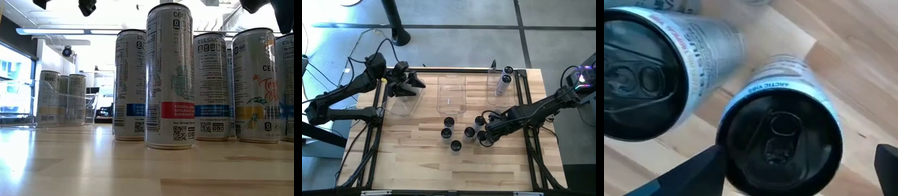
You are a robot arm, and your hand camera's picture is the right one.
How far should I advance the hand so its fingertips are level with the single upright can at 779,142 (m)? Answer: 0.006
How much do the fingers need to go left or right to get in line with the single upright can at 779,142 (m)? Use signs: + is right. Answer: -0.010
